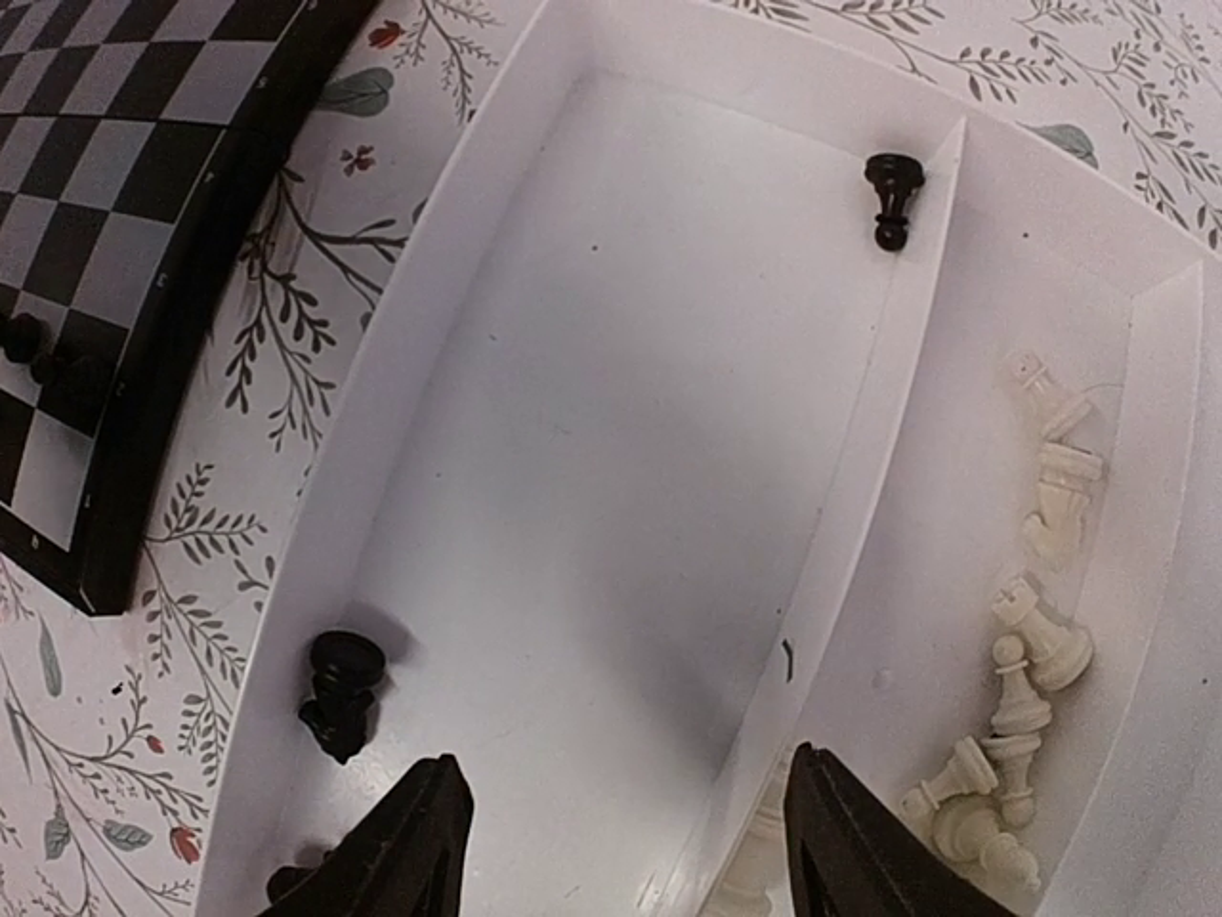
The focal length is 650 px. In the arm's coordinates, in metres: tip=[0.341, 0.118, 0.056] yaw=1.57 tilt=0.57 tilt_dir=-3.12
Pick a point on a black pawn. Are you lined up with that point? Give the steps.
Black pawn: pixel (898, 176)
Going straight down, the gripper lands at: (624, 711)
Gap right in the picture ~ 0.073 m
Gap up in the picture ~ 0.125 m
Picture right, in the arm's axes = (cos(yaw), sin(yaw)) = (cos(1.57), sin(1.57)) = (0.001, 1.000)
Picture up, in the arm's axes = (-sin(yaw), cos(yaw)) = (-1.000, 0.001)
Move = gap right * picture right + gap up * picture up = 0.073 * (0.001, 1.000) + 0.125 * (-1.000, 0.001) = (-0.125, 0.073) m
Goal = tip + move = (0.341, 0.118) + (-0.125, 0.073) = (0.216, 0.191) m
Distance to move = sqrt((-0.125)**2 + 0.073**2) = 0.145 m
Lined up (within 0.02 m)? 0.145 >= 0.02, so no
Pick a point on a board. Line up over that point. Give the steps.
Board: pixel (155, 113)
Going straight down, the gripper lands at: (624, 711)
Gap right in the picture ~ -0.142 m
Gap up in the picture ~ 0.168 m
Picture right, in the arm's axes = (cos(yaw), sin(yaw)) = (cos(1.57), sin(1.57)) = (0.001, 1.000)
Picture up, in the arm's axes = (-sin(yaw), cos(yaw)) = (-1.000, 0.001)
Move = gap right * picture right + gap up * picture up = -0.142 * (0.001, 1.000) + 0.168 * (-1.000, 0.001) = (-0.168, -0.142) m
Goal = tip + move = (0.341, 0.118) + (-0.168, -0.142) = (0.173, -0.024) m
Distance to move = sqrt((-0.168)**2 + (-0.142)**2) = 0.220 m
Lined up to begin with (within 0.02 m)? 0.220 >= 0.02, so no
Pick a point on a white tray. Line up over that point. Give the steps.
White tray: pixel (596, 486)
Going straight down, the gripper lands at: (624, 711)
Gap right in the picture ~ -0.005 m
Gap up in the picture ~ 0.051 m
Picture right, in the arm's axes = (cos(yaw), sin(yaw)) = (cos(1.57), sin(1.57)) = (0.001, 1.000)
Picture up, in the arm's axes = (-sin(yaw), cos(yaw)) = (-1.000, 0.001)
Move = gap right * picture right + gap up * picture up = -0.005 * (0.001, 1.000) + 0.051 * (-1.000, 0.001) = (-0.051, -0.005) m
Goal = tip + move = (0.341, 0.118) + (-0.051, -0.005) = (0.290, 0.113) m
Distance to move = sqrt((-0.051)**2 + (-0.005)**2) = 0.051 m
Lined up to begin with (within 0.02 m)? 0.051 >= 0.02, so no
